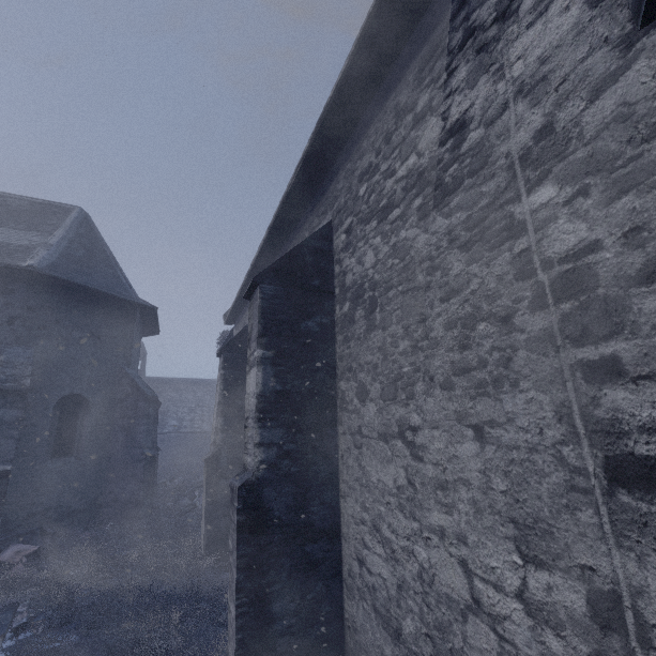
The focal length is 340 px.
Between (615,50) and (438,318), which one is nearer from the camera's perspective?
(615,50)

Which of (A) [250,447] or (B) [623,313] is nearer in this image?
(B) [623,313]

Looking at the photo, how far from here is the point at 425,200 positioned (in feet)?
10.6

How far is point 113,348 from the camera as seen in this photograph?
1142cm

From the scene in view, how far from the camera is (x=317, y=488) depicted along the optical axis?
414cm

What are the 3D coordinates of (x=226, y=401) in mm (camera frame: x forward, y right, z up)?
(8043, -2412, -1753)

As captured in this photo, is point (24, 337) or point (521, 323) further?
point (24, 337)

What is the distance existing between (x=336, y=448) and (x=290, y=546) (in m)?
1.19

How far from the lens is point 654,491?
5.07ft

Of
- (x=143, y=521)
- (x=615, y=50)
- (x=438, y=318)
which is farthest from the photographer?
(x=143, y=521)

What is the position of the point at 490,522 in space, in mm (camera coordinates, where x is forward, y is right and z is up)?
(2274, 1079, -1294)

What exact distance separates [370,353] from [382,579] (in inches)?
87.1

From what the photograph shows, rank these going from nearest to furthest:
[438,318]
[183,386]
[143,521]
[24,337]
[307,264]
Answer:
[438,318] → [307,264] → [24,337] → [143,521] → [183,386]

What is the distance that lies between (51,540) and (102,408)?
149 inches

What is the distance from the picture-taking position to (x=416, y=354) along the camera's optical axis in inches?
123

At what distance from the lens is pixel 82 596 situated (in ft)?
18.5

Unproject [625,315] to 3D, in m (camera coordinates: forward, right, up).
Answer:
(1.71, 1.46, 0.06)

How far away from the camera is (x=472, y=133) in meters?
2.76

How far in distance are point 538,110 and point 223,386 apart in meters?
7.54

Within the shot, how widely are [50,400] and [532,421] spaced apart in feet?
39.0

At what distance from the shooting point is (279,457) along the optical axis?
13.3 feet

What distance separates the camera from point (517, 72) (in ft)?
7.96

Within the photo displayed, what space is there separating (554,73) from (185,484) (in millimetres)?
18392
